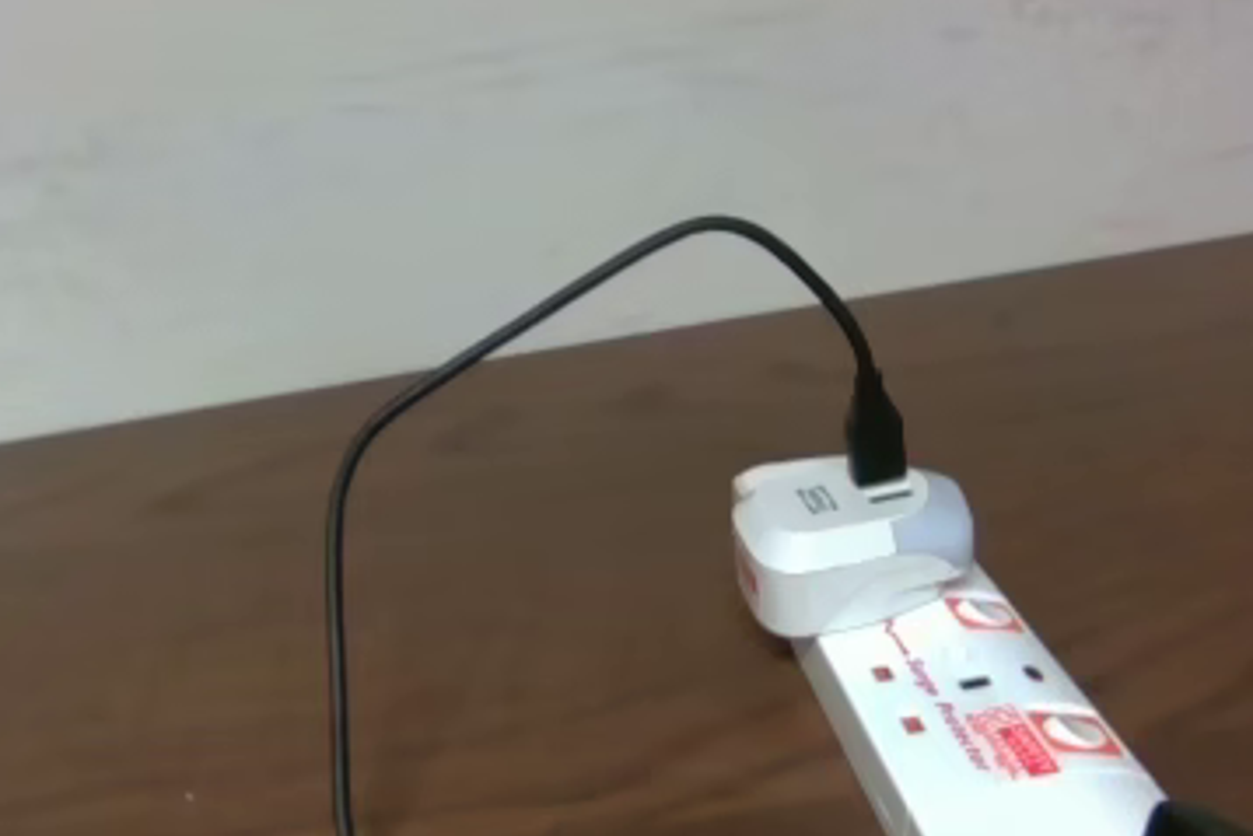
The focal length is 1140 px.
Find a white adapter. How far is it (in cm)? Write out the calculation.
Pixel: (845, 550)
Endpoints: (736, 556), (972, 527)
Size in pixels = sqrt((972 - 736)^2 + (556 - 527)^2) = 238 px
Physical size: about 7.0 cm
Depth = focal length * physical size / size in pixels = 1140 * 7.0 / 238 = 33.5 cm
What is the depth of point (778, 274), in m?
0.614
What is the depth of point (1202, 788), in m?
0.300
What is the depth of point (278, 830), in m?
0.337
